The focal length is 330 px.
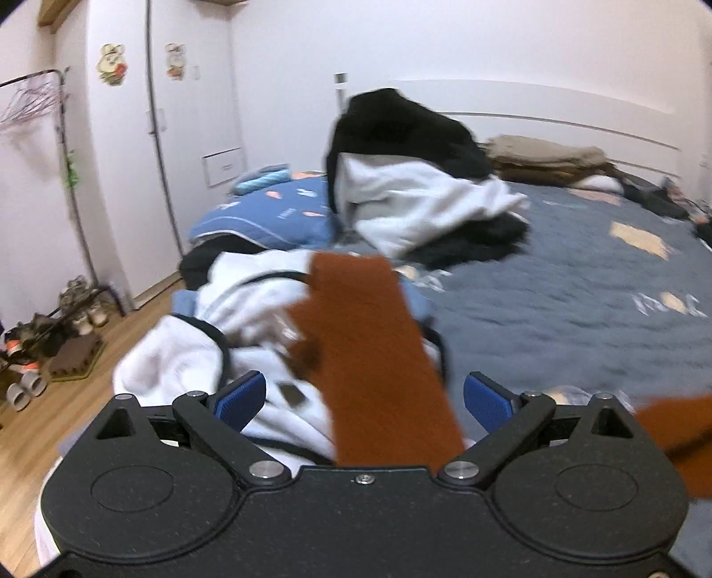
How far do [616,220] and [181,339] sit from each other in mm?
1189

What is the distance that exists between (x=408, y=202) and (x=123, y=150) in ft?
5.070

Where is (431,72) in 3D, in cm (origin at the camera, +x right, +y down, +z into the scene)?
(35.4, -120.1, 149.3)

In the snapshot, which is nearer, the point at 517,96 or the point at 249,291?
the point at 249,291

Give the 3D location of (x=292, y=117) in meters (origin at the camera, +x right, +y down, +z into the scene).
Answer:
(-0.485, -1.155, 1.931)

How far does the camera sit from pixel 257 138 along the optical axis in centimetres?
207.4

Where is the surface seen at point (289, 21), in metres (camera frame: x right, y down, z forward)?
(-0.493, -1.754, 1.564)

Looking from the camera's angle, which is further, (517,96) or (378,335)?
(517,96)

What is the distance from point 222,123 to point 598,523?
243.6 cm

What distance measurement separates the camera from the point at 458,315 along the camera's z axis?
47.6 cm

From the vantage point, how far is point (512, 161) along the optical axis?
125.6 cm

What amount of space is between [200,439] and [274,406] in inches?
8.04

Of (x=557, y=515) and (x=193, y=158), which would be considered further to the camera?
(x=193, y=158)

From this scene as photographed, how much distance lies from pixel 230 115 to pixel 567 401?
95.70 inches

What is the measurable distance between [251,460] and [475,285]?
1.745 feet

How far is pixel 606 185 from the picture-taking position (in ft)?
3.810

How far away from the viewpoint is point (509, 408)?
96 millimetres

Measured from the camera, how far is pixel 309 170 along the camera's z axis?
81.74 inches

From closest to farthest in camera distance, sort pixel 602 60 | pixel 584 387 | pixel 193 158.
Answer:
pixel 584 387
pixel 602 60
pixel 193 158

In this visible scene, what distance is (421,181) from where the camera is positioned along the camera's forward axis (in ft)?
2.058

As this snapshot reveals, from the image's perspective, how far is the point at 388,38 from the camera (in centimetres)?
147.4

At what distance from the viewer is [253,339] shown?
1.062 ft

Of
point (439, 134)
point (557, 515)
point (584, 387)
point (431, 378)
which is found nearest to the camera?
point (557, 515)
